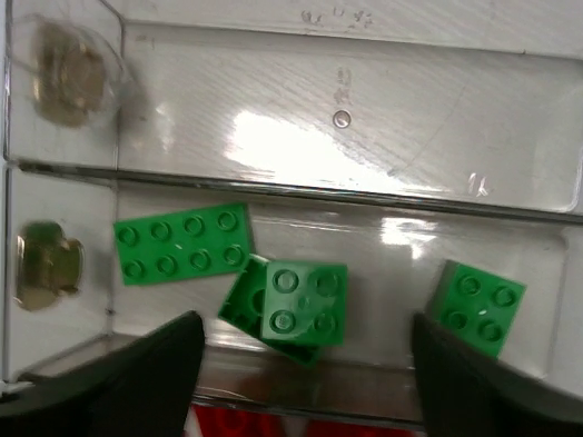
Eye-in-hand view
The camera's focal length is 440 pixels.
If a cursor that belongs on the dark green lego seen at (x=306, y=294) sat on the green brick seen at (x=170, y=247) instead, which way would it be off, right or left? Left.
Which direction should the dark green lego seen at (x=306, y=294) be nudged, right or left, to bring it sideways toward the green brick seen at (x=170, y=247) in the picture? Left.
